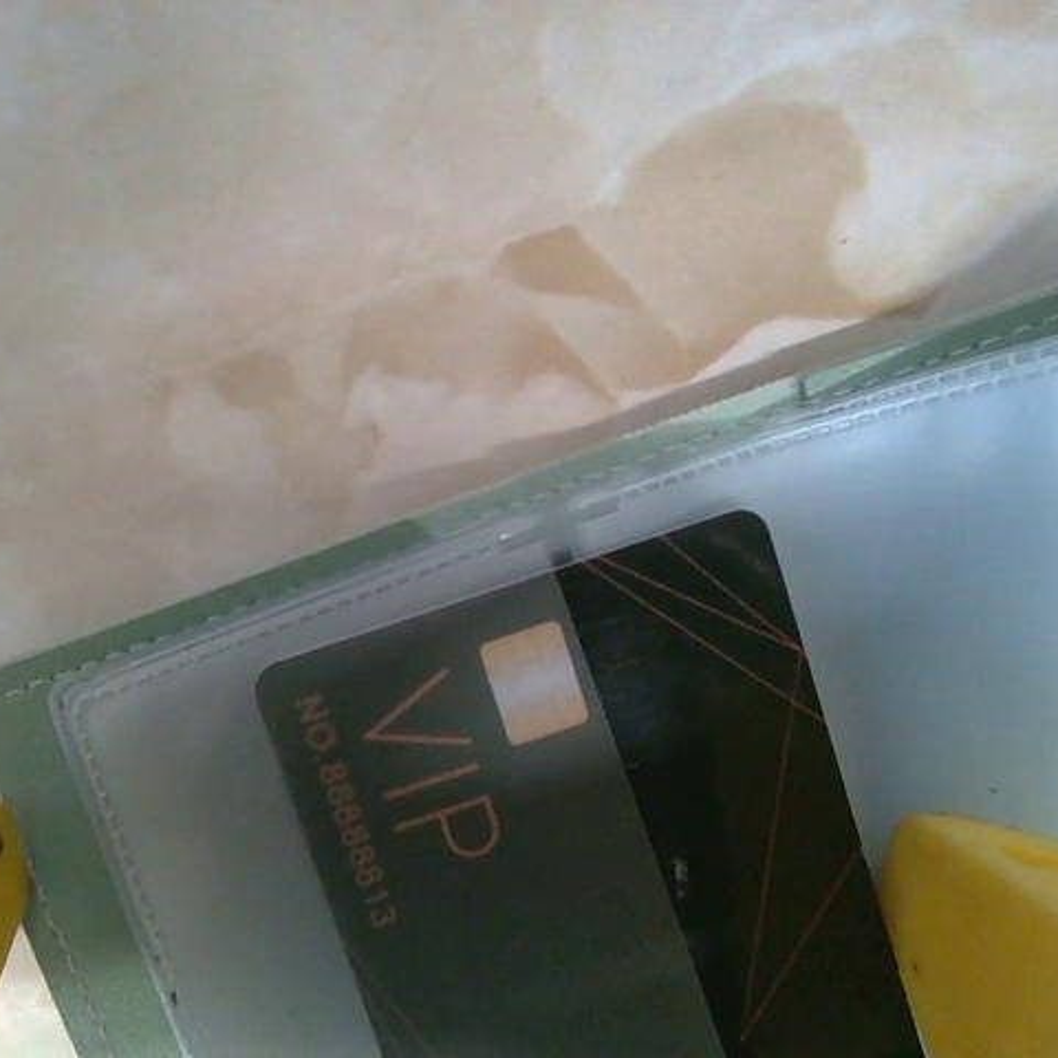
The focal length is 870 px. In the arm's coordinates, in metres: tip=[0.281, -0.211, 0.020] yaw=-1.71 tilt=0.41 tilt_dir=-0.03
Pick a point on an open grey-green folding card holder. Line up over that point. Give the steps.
Open grey-green folding card holder: pixel (1, 737)
Where the gripper would land: (451, 852)
Error right in the picture ≈ -0.050 m
Error up in the picture ≈ 0.012 m
Picture right, in the arm's axes = (cos(yaw), sin(yaw)) = (cos(-1.71), sin(-1.71)) = (-0.139, -0.990)
Picture up, in the arm's axes = (-sin(yaw), cos(yaw)) = (0.990, -0.139)
Move = error right × picture right + error up × picture up = -0.050 × (-0.139, -0.990) + 0.012 × (0.990, -0.139) = (0.019, 0.048) m
Goal = tip + move = (0.281, -0.211) + (0.019, 0.048) = (0.300, -0.163) m
Distance to move = √(0.019² + 0.048²) = 0.052 m
Lined up before the move (within 0.02 m)? 0.052 ≥ 0.02, so no
